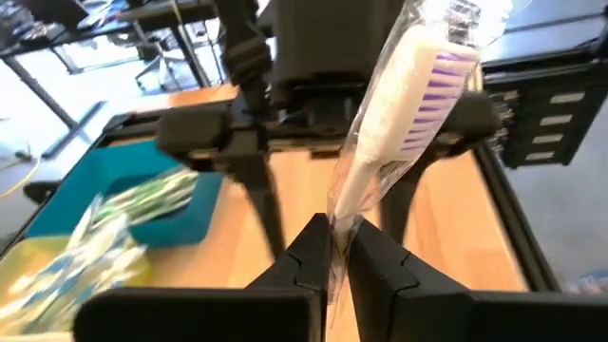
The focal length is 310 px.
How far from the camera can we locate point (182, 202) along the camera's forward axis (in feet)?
1.610

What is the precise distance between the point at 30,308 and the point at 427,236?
0.473 m

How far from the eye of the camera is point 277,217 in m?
0.171

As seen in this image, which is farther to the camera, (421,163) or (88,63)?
(88,63)

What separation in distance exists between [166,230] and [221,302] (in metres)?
0.416

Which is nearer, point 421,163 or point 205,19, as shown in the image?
point 421,163

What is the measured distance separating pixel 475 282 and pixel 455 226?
0.235 feet

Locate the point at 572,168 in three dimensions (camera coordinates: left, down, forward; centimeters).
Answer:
(-117.4, -2.5, 134.4)

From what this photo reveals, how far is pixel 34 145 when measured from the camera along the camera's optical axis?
8.880 feet

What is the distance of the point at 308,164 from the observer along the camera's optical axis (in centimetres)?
50.3

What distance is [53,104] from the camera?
258.6cm

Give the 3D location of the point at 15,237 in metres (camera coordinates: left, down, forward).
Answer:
(0.481, 0.105, 0.503)

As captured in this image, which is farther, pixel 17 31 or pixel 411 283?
pixel 17 31

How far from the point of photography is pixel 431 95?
7.4 centimetres

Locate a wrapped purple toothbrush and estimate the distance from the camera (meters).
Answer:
(404, 123), 0.077 meters

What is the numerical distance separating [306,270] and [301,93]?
4.21 inches

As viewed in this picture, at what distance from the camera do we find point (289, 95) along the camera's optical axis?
0.155 metres

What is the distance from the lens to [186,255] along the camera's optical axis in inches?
16.87
